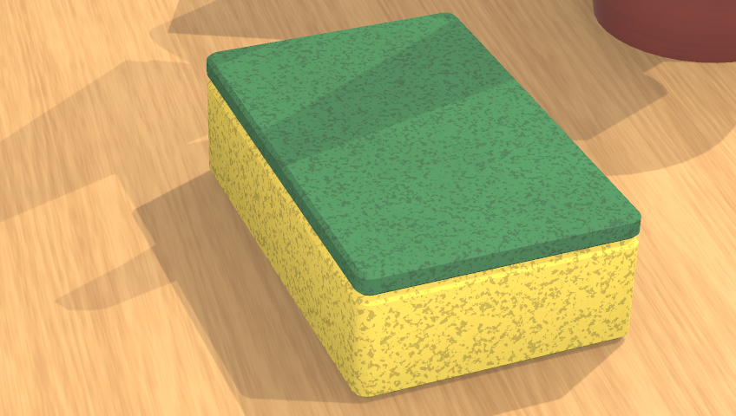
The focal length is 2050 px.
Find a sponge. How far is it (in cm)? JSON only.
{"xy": [418, 202], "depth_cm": 46.6}
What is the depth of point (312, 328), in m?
0.479
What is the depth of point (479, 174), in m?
0.476
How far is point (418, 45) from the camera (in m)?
0.528
